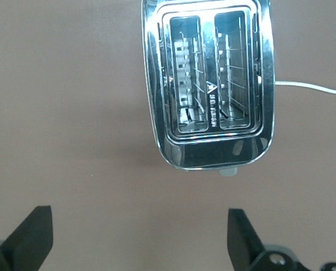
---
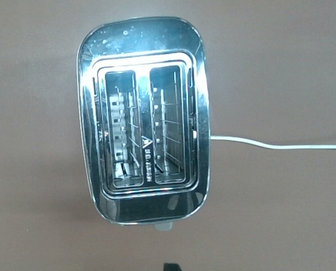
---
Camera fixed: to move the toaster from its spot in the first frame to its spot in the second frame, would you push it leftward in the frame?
yes
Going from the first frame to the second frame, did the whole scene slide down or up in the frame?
down
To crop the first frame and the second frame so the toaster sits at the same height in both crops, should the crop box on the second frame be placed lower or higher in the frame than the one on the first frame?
lower
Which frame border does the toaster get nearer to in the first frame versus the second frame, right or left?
right
